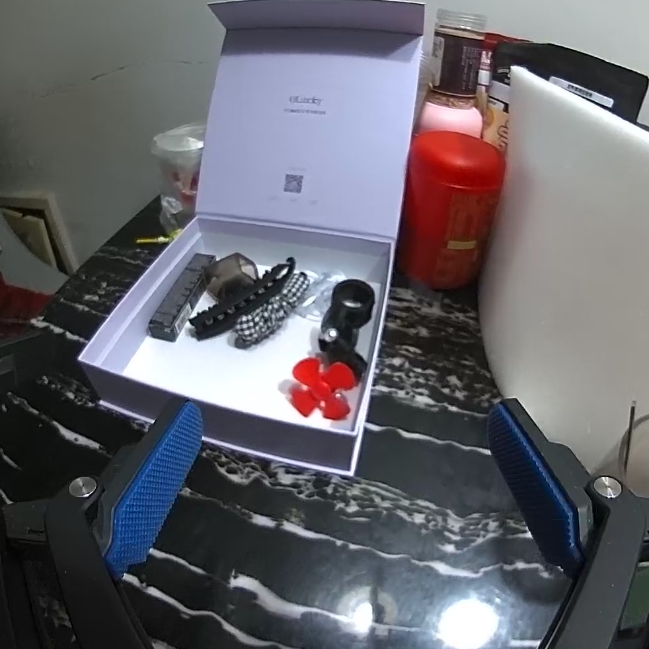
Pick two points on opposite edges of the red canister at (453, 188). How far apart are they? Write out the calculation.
Physical size ≈ 16.6 cm
Edges: (441, 289), (460, 132)
Apparent size = √((460 − 441)² + (289 − 132)²) = 158 px
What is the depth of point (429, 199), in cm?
37.8
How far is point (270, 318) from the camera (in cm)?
35.7
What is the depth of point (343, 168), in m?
0.395
